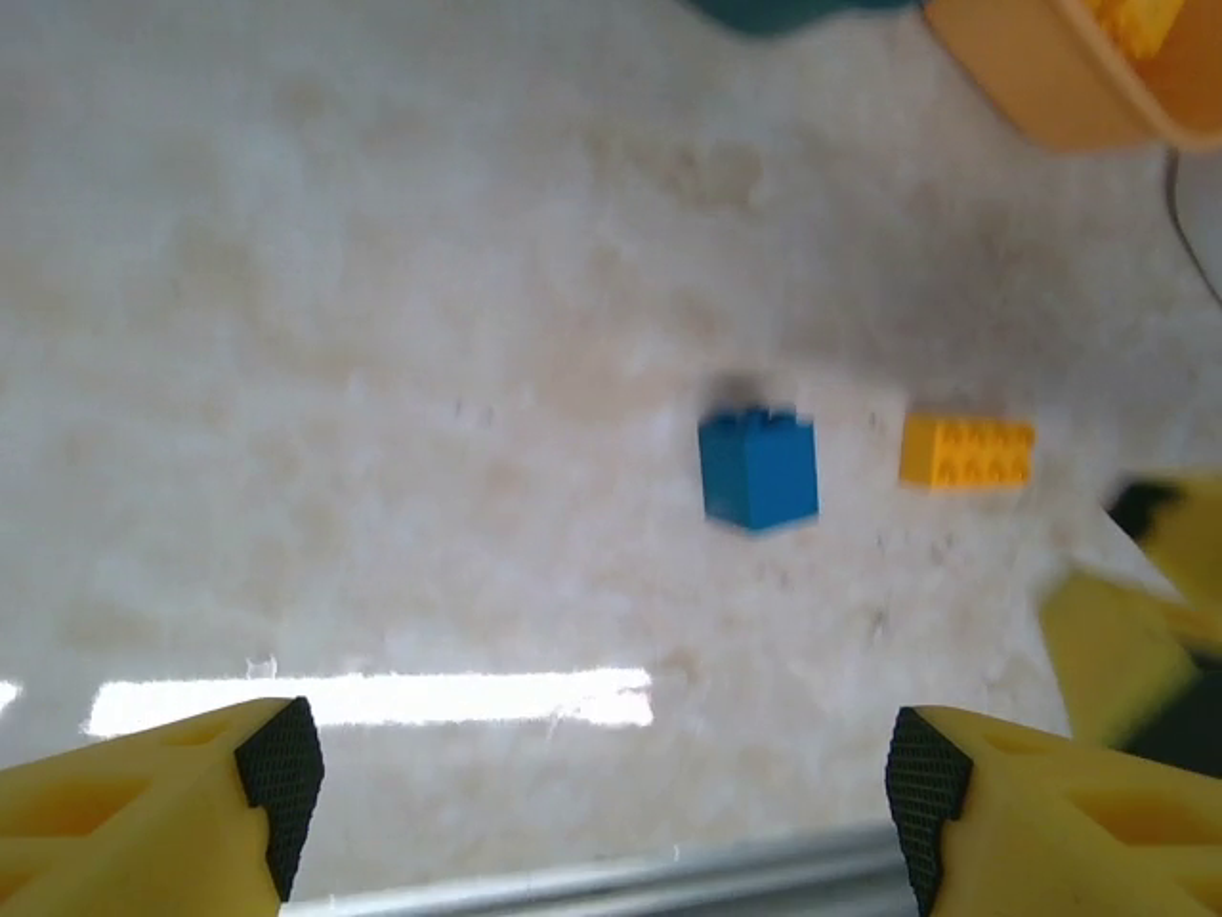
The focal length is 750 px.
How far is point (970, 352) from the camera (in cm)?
35.4
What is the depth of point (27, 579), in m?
0.210
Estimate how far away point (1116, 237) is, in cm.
38.7
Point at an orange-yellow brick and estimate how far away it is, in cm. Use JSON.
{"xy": [967, 453], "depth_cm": 33.4}
